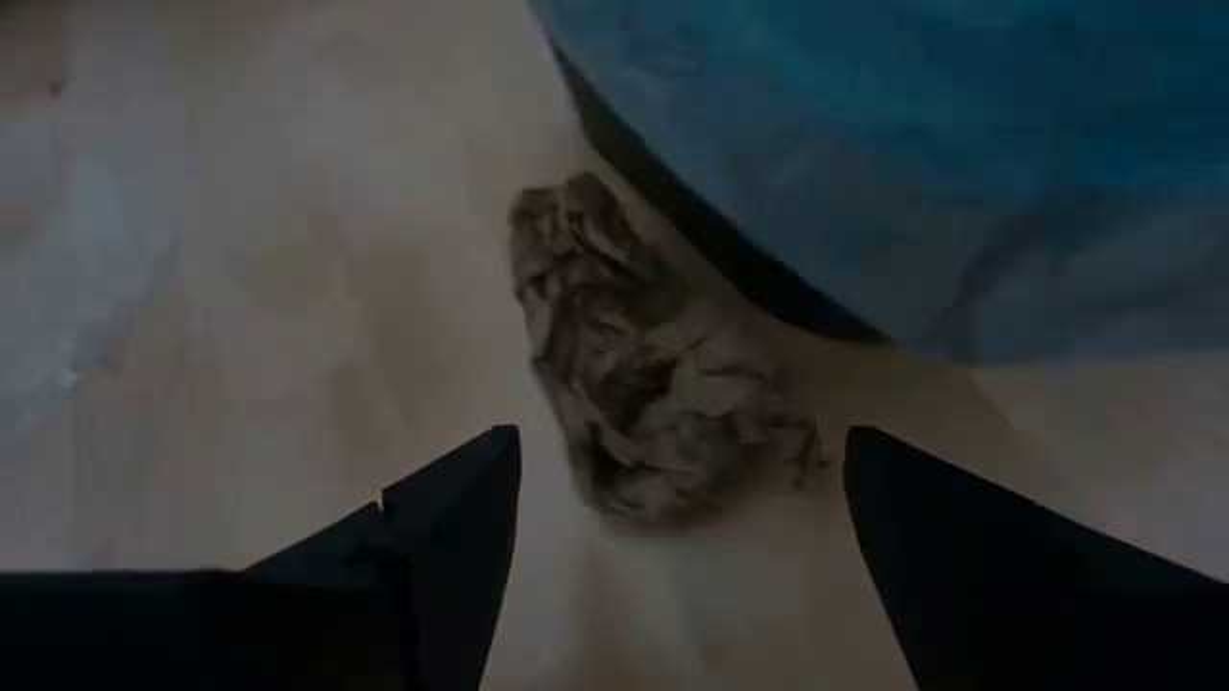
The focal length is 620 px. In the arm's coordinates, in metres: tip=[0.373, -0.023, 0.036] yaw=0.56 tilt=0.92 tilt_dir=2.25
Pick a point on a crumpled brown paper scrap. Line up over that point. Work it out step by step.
Crumpled brown paper scrap: pixel (644, 392)
Going straight down, the gripper lands at: (691, 507)
Offset right in the image ≈ -0.008 m
Offset up in the image ≈ 0.021 m
Image right, in the arm's axes = (cos(yaw), sin(yaw)) = (cos(0.56), sin(0.56)) = (0.847, 0.531)
Image up, in the arm's axes = (-sin(yaw), cos(yaw)) = (-0.531, 0.847)
Move = offset right × image right + offset up × image up = -0.008 × (0.847, 0.531) + 0.021 × (-0.531, 0.847) = (-0.018, 0.014) m
Target = tip + move = (0.373, -0.023) + (-0.018, 0.014) = (0.355, -0.009) m
Length of the move = √((-0.018)² + 0.014²) = 0.023 m
Lined up to begin with (within 0.02 m)? 0.023 ≥ 0.02, so no
